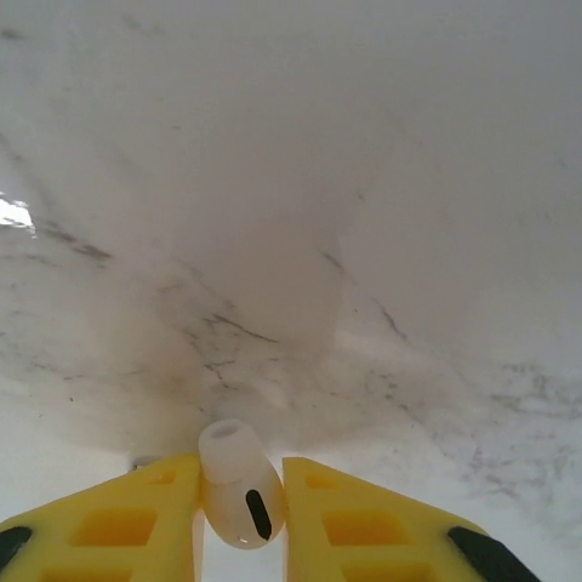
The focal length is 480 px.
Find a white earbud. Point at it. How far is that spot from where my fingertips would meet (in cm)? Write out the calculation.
Where the fingertips would meet: at (240, 476), depth ≈ 9.3 cm
White earbud: at (241, 502), depth ≈ 8.5 cm
Forward = object depth - fingertip depth = 8.5 - 9.3 = -0.8 cm
Right of the fingertips ≈ 0.0 cm
Down from the fingertips ≈ 0.2 cm
Straight-line distance = √(forward² + right² + down²) = √((-0.8)² + 0.0² + 0.2²) = 0.8 cm
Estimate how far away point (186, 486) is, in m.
0.076
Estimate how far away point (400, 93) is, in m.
0.063
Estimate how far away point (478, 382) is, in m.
0.096
